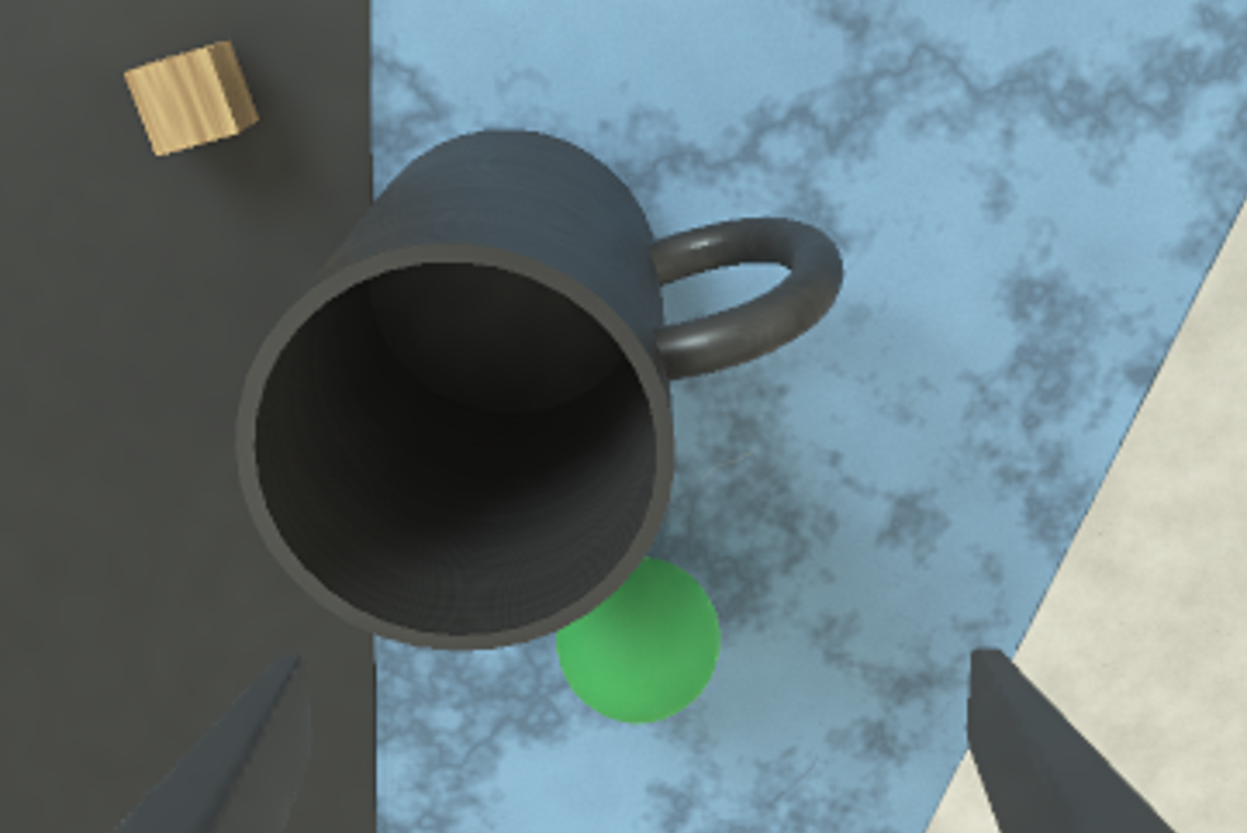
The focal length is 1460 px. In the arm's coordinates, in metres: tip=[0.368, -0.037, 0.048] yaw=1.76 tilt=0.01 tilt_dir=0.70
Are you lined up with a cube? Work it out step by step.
Cube: pixel (191, 98)
Going straight down, the gripper lands at: (634, 356)
Gap right in the image ≈ -0.094 m
Gap up in the image ≈ 0.028 m
Image right, in the arm's axes = (cos(yaw), sin(yaw)) = (cos(1.76), sin(1.76)) = (-0.188, 0.982)
Image up, in the arm's axes = (-sin(yaw), cos(yaw)) = (-0.982, -0.188)
Move = gap right * image right + gap up * image up = -0.094 * (-0.188, 0.982) + 0.028 * (-0.982, -0.188) = (-0.010, -0.098) m
New position = tip + move = (0.368, -0.037) + (-0.010, -0.098) = (0.358, -0.135) m
Distance to move = sqrt((-0.010)^2 + (-0.098)^2) = 0.099 m
Lined up (within 0.02 m)? 0.099 >= 0.02, so no
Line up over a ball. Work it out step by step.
Ball: pixel (644, 648)
Going straight down, the gripper lands at: (634, 356)
Gap right in the image ≈ 0.002 m
Gap up in the image ≈ -0.095 m
Image right, in the arm's axes = (cos(yaw), sin(yaw)) = (cos(1.76), sin(1.76)) = (-0.188, 0.982)
Image up, in the arm's axes = (-sin(yaw), cos(yaw)) = (-0.982, -0.188)
Move = gap right * image right + gap up * image up = 0.002 * (-0.188, 0.982) + (-0.095) * (-0.982, -0.188) = (0.093, 0.020) m
New position = tip + move = (0.368, -0.037) + (0.093, 0.020) = (0.461, -0.017) m
Distance to move = sqrt(0.093^2 + 0.020^2) = 0.095 m
Lined up before moving (within 0.02 m)? 0.095 >= 0.02, so no
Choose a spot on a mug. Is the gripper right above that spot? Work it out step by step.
Mug: pixel (495, 392)
Going straight down, the gripper lands at: (634, 356)
Gap right in the image ≈ -0.033 m
Gap up in the image ≈ -0.045 m
Image right, in the arm's axes = (cos(yaw), sin(yaw)) = (cos(1.76), sin(1.76)) = (-0.188, 0.982)
Image up, in the arm's axes = (-sin(yaw), cos(yaw)) = (-0.982, -0.188)
Move = gap right * image right + gap up * image up = -0.033 * (-0.188, 0.982) + (-0.045) * (-0.982, -0.188) = (0.050, -0.024) m
New position = tip + move = (0.368, -0.037) + (0.050, -0.024) = (0.418, -0.061) m
Distance to move = sqrt(0.050^2 + (-0.024)^2) = 0.055 m
Lined up (within 0.02 m)? 0.055 >= 0.02, so no
